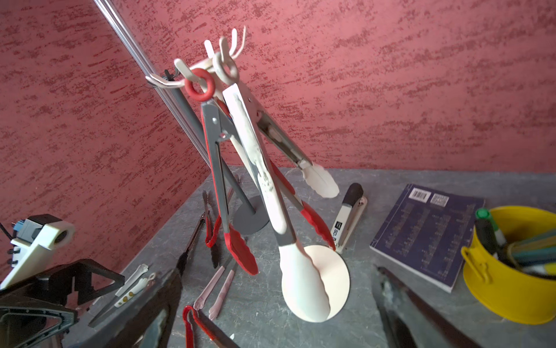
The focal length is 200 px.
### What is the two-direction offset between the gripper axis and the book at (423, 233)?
Right: 0.286 m and down: 0.182 m

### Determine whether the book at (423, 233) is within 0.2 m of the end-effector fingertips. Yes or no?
No

